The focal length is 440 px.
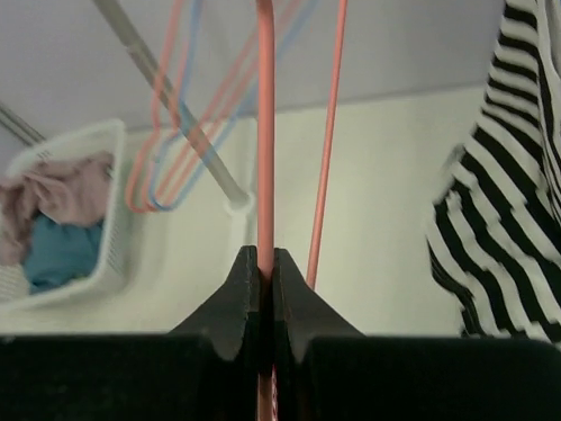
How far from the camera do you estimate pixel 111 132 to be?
82.0 centimetres

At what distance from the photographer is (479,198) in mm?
613

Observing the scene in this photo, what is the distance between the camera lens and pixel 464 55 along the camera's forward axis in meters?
0.669

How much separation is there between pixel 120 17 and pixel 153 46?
32.4 centimetres

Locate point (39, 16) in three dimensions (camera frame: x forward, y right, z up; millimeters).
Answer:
(699, -394, 317)

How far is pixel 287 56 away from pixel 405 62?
18.9cm

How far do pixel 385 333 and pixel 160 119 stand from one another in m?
0.615

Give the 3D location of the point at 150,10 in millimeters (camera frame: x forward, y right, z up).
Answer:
(664, -201, 308)

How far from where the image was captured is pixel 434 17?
61.9 cm

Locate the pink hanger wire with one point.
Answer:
(265, 93)

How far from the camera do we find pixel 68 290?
63.8cm

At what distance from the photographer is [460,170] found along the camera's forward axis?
643 millimetres

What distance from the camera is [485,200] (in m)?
0.610

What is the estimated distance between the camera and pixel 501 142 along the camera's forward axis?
0.619 m

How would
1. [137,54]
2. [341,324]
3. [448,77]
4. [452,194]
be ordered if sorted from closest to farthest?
[341,324] < [137,54] < [452,194] < [448,77]

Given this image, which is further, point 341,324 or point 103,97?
point 103,97

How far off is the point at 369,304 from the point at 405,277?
0.060m

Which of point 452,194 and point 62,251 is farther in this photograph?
point 62,251
